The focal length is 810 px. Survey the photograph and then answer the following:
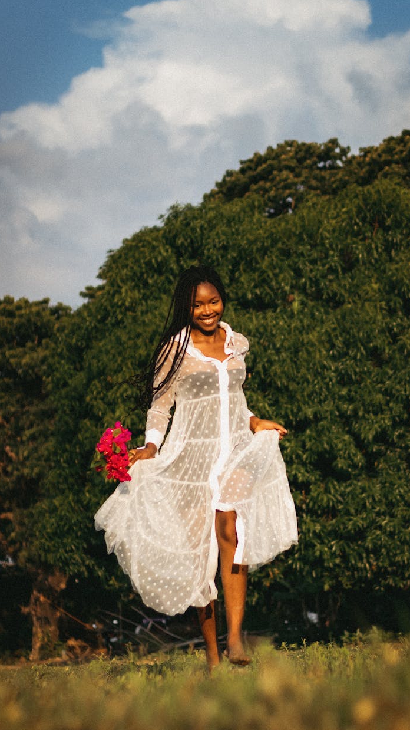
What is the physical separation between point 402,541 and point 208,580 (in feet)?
18.7

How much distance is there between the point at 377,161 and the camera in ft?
76.8

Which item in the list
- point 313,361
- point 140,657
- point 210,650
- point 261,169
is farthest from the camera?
point 261,169

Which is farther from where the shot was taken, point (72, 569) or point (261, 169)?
point (261, 169)

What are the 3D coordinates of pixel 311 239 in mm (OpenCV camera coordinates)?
(1604, -1877, 12135)

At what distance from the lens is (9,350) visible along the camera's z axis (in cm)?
2230

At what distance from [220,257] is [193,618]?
7.41 meters

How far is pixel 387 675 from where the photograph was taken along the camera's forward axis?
2660 mm

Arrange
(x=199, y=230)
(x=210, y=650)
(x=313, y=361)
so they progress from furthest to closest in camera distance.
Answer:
(x=199, y=230) → (x=313, y=361) → (x=210, y=650)

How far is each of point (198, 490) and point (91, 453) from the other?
25.3 ft

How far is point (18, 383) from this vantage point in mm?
22445

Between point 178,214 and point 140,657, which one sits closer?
point 140,657

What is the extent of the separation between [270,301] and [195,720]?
1005 centimetres

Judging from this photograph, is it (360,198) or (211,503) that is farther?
(360,198)

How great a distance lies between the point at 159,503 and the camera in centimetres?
540

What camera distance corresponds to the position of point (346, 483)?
10.5 metres

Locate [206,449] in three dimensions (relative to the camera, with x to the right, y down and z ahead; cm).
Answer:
(1, 56, 537)

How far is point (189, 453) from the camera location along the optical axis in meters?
5.43

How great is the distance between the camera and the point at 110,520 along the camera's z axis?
17.6 ft

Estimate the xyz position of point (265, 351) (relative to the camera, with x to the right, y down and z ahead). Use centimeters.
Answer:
(82, -19, 1091)

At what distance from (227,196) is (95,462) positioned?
71.0 ft

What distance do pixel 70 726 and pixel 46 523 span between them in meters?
11.3

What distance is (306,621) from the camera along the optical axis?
13290 mm
